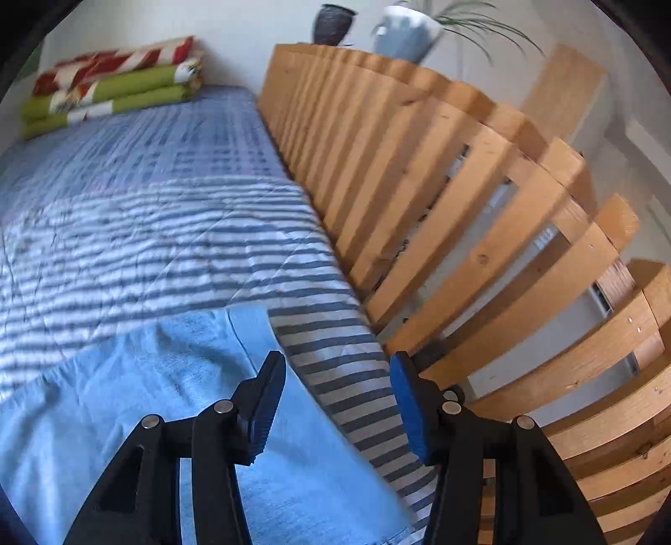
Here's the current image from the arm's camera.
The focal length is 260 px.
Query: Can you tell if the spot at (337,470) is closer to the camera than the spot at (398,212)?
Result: Yep.
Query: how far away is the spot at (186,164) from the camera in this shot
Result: 35.3 cm.
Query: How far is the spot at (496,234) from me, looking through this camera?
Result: 15.2 cm.
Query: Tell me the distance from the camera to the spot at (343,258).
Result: 33.4 cm.
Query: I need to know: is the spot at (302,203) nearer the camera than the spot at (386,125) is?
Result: Nope.
